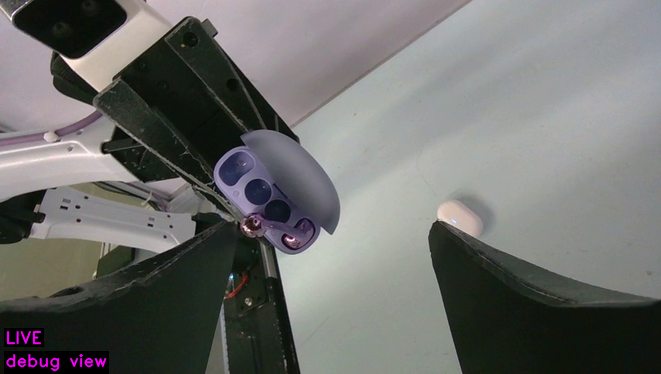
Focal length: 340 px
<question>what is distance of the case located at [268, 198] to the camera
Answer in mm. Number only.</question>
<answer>165</answer>
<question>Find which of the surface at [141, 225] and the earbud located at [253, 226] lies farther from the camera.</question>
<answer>surface at [141, 225]</answer>
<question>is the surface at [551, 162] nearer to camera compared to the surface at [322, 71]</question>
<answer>Yep</answer>
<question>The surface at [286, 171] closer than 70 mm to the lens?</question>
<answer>Nope</answer>
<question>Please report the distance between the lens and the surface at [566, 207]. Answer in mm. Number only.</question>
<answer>413</answer>
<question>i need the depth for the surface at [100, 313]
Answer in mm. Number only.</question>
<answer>63</answer>
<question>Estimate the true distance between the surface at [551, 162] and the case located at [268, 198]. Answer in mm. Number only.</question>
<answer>427</answer>
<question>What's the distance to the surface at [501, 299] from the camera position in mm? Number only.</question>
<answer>86</answer>
